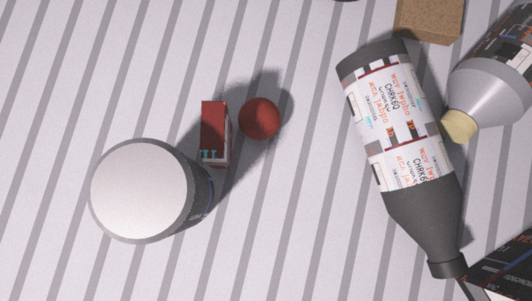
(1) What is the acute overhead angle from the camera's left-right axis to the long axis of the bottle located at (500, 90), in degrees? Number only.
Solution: 47
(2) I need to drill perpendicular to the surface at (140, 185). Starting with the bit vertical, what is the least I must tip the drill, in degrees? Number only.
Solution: 0
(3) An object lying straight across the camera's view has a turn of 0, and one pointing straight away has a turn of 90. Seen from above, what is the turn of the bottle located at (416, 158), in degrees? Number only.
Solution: 72
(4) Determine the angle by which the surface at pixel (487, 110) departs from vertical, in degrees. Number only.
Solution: 51
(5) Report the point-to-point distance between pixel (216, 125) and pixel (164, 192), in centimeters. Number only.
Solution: 7
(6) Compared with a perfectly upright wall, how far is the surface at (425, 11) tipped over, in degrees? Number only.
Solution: 90
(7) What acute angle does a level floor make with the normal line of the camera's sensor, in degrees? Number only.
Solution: 82
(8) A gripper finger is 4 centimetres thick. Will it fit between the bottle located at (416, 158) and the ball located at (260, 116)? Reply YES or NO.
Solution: YES
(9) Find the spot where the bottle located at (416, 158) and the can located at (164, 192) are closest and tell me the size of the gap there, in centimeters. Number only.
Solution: 14
